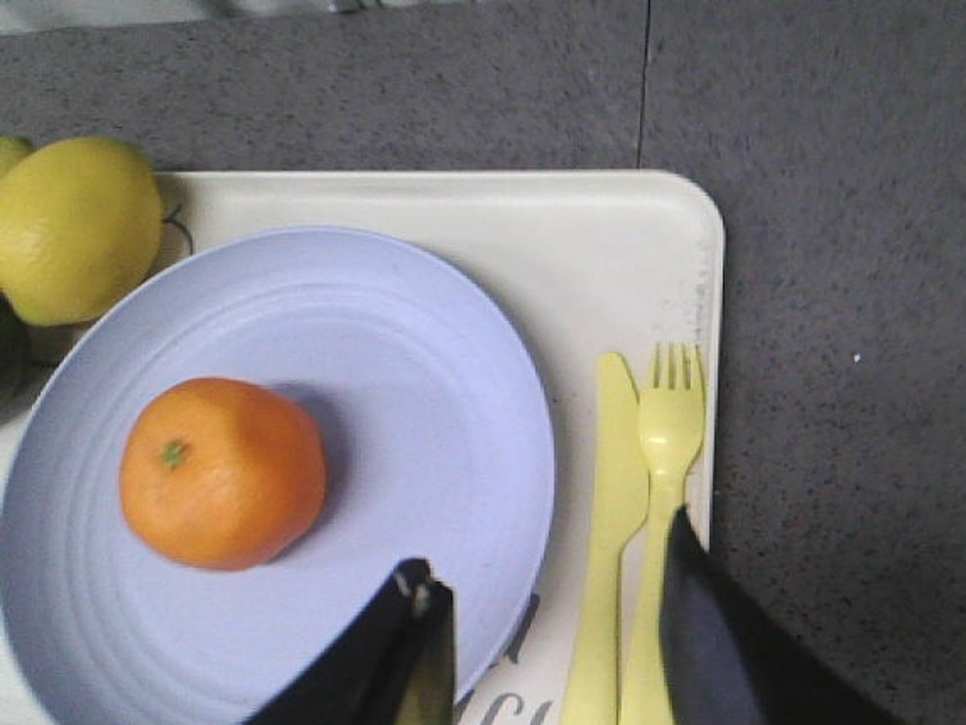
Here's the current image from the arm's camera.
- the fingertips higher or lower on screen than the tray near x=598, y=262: lower
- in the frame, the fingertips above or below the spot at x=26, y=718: above
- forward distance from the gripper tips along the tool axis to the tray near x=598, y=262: 0.249 m
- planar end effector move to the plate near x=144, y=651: left: 0.156 m and down: 0.140 m
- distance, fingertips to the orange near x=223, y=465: 0.191 m
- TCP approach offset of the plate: 0.170 m
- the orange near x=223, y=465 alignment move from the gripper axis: left: 0.107 m and down: 0.051 m
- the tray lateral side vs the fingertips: right
